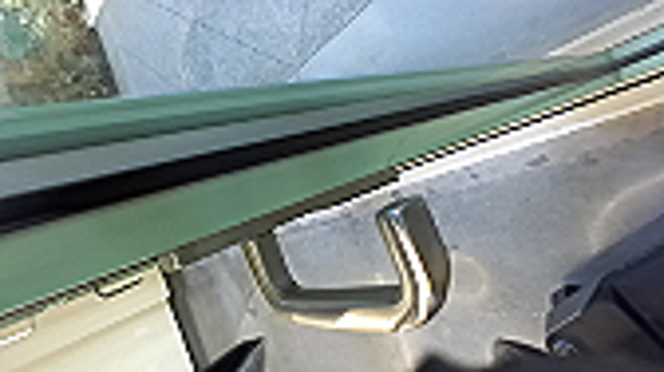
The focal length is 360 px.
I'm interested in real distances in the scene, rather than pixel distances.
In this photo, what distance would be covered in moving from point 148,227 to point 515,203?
1161mm

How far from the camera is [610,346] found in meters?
0.811

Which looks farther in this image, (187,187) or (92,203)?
(187,187)

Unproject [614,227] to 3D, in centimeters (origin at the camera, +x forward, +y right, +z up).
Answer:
(94.9, 75.4, -11.1)

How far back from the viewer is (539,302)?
114.3 cm

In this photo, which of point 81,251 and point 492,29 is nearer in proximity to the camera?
point 81,251

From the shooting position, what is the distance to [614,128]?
0.896m

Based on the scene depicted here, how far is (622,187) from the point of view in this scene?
0.915 metres

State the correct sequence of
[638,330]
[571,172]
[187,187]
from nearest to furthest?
[187,187], [638,330], [571,172]

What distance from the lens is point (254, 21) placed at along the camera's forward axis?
1199 millimetres

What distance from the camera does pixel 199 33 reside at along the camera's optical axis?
4.609 ft

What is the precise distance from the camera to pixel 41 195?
114mm

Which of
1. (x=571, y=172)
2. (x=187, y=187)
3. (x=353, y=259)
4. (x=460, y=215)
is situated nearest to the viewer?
(x=187, y=187)

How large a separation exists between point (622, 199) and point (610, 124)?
0.198 m

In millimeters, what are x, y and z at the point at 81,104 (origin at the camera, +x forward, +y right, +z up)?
(150, -105, 34)

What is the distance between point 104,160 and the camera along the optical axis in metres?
0.132

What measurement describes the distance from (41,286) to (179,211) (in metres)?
0.059

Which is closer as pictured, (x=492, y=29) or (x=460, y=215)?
(x=492, y=29)

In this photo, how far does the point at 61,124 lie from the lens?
13.7 centimetres

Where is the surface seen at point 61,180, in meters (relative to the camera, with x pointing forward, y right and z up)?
(0.120, -0.091, 0.002)

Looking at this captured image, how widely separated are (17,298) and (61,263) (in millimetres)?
21

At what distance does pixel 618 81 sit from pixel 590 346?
0.624 m

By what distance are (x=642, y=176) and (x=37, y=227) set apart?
115.5cm
